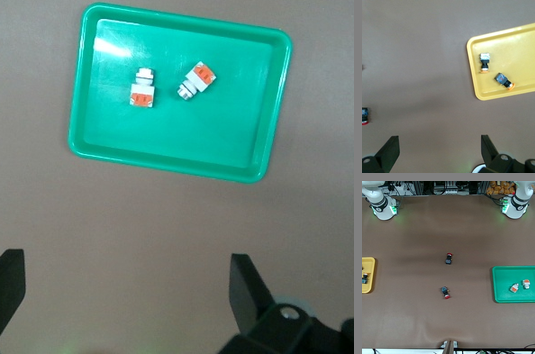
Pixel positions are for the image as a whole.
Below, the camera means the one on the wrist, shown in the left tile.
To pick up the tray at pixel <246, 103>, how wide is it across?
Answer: ~0.338 metres.
